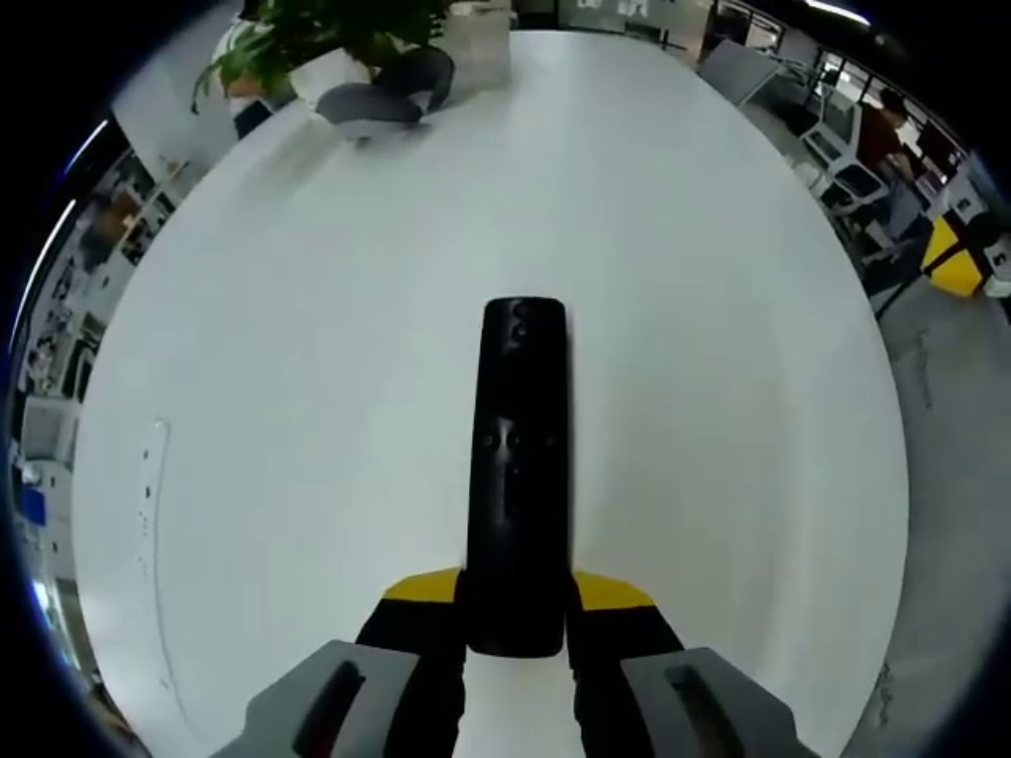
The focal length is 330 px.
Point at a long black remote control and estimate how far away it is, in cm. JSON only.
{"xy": [517, 575], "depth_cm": 10.2}
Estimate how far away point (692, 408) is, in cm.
14.2
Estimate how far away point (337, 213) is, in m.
0.199
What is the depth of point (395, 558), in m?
0.125
